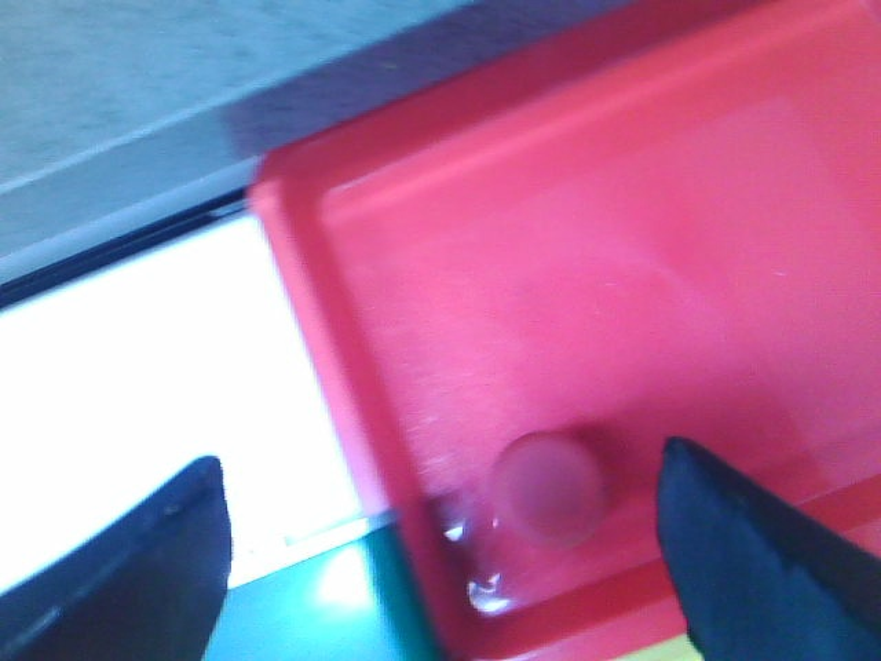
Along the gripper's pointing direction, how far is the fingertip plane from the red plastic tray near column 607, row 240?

Ignoring sideways offset, the red plastic tray is ahead of the fingertips along the tool axis by 209 millimeters.

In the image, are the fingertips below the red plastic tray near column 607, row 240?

Yes.

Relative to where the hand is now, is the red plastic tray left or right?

In this image, the red plastic tray sits on the gripper's right.

